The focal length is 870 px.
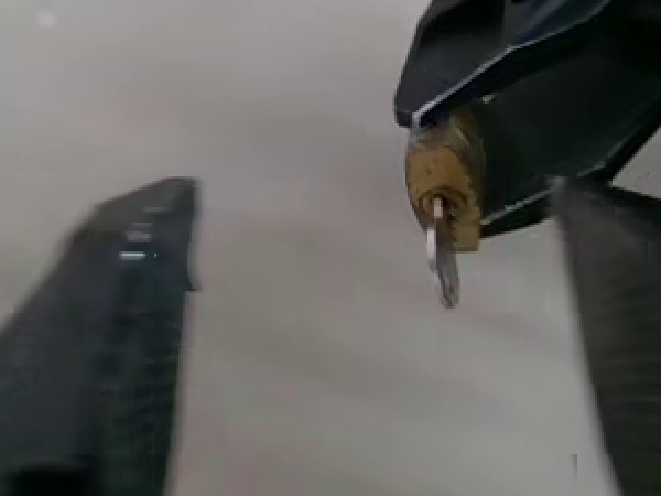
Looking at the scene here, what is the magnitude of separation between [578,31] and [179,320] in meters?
0.072

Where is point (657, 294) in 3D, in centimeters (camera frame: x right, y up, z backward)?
(2.8, -0.4, -7.7)

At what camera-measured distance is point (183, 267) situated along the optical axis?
0.085 meters

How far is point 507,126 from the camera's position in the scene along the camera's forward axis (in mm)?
131

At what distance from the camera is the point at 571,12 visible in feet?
0.391

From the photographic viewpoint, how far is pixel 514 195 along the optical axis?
0.134m

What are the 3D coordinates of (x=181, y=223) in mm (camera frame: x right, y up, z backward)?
(-15, 3, -88)

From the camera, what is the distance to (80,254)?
0.263 ft

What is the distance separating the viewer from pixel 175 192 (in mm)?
93

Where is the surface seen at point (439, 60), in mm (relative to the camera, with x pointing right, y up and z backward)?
(16, 27, -125)

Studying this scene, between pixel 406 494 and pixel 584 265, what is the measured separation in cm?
9.3

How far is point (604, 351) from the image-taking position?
8.9 cm

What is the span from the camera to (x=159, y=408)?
7.7cm

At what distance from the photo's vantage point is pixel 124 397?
0.221 feet
